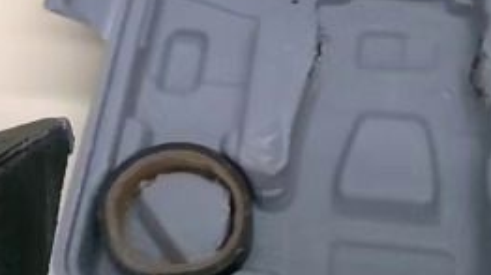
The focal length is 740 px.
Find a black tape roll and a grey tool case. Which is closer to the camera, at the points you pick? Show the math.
Black tape roll: pixel (158, 161), depth ≈ 21.0 cm
Grey tool case: pixel (400, 70), depth ≈ 23.3 cm
Depths: 21.0 < 23.3
Answer: black tape roll
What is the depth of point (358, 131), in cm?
21.9
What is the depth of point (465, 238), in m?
0.204
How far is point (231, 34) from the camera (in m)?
0.239
